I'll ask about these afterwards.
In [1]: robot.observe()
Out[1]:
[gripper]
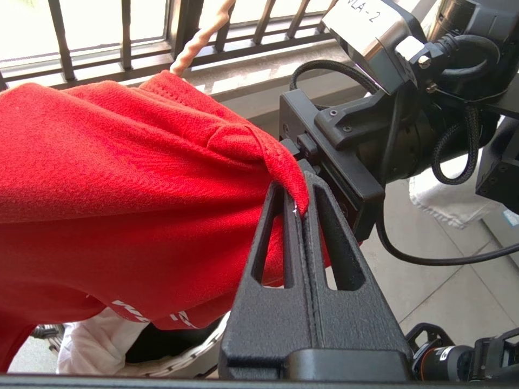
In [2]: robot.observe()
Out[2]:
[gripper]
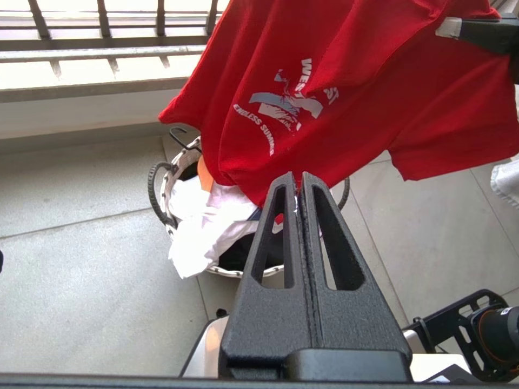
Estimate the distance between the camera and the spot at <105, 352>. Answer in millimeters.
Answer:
880 mm
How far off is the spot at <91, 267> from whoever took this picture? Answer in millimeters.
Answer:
951 mm
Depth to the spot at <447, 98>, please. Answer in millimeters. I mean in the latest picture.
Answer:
403 mm
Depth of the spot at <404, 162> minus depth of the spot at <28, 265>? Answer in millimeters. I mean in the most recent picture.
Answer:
-436 mm
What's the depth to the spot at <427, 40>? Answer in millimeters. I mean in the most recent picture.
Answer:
373 mm
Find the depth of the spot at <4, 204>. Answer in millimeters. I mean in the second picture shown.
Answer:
962 mm
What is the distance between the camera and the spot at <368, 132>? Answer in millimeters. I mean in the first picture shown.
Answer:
240 mm
